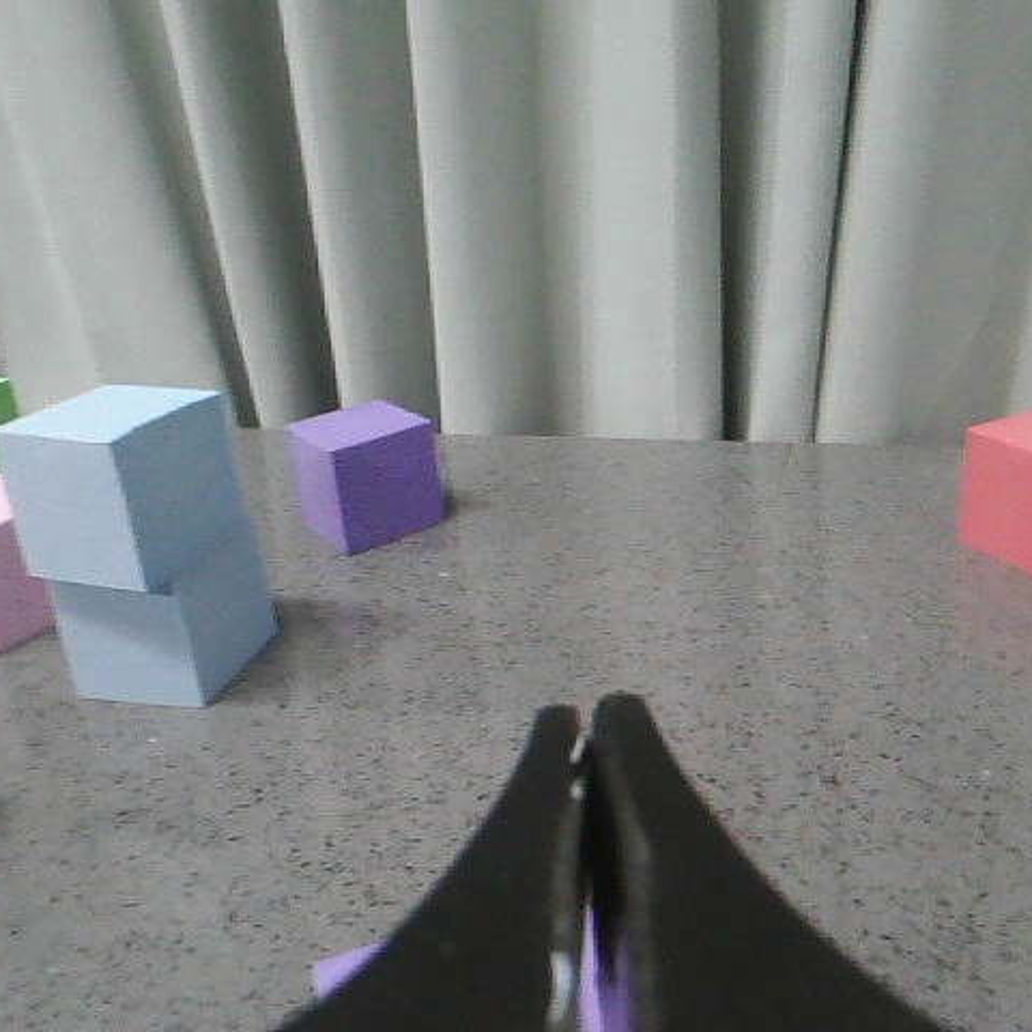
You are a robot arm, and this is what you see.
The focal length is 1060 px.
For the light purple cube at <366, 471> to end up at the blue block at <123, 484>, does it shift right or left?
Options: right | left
left

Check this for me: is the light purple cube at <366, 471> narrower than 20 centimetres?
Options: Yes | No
Yes

